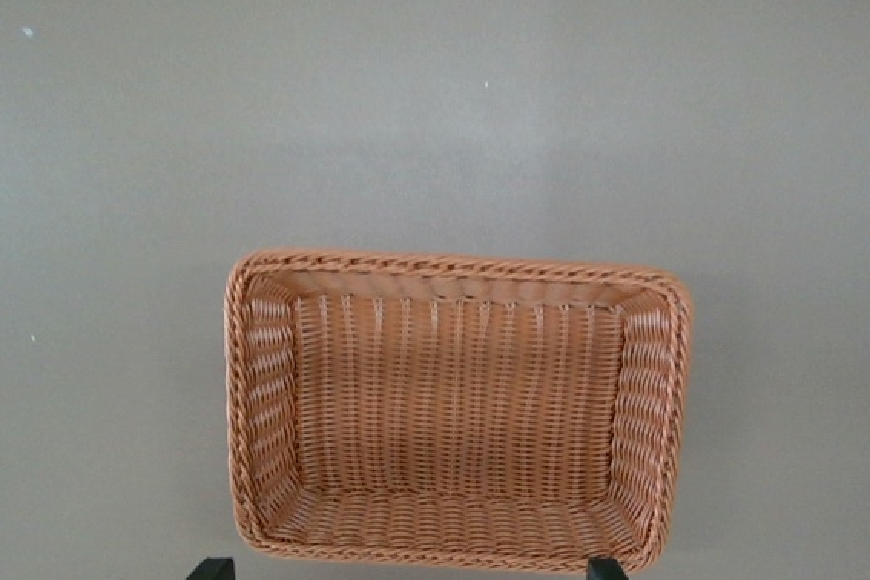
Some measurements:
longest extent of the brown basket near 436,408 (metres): 0.340
